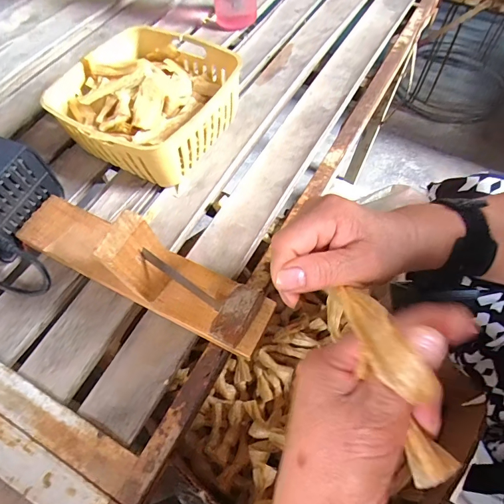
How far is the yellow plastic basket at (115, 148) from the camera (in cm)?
46.0
